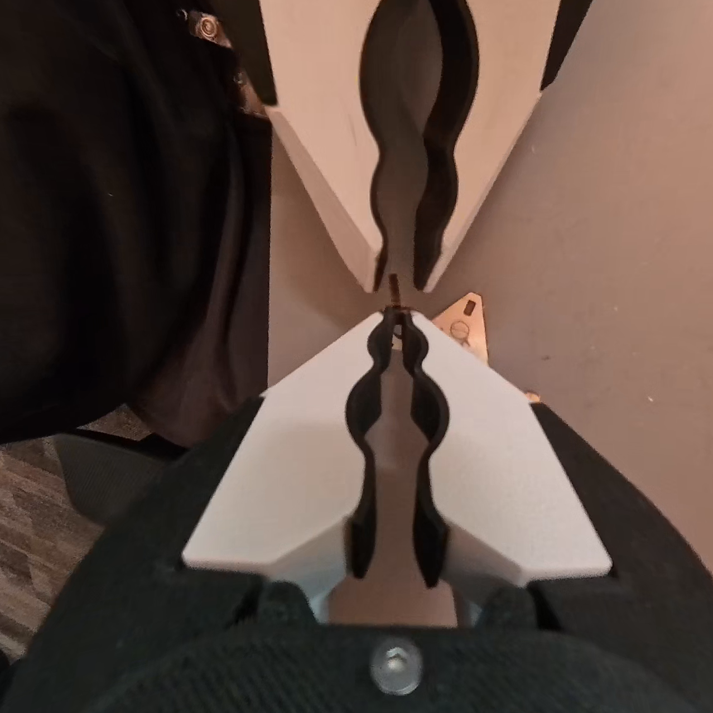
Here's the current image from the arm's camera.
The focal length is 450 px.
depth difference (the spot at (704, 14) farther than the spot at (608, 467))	4.4 cm
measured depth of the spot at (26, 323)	25.2 cm
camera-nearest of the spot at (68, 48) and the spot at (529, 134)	The spot at (529, 134)
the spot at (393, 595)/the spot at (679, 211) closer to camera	The spot at (679, 211)
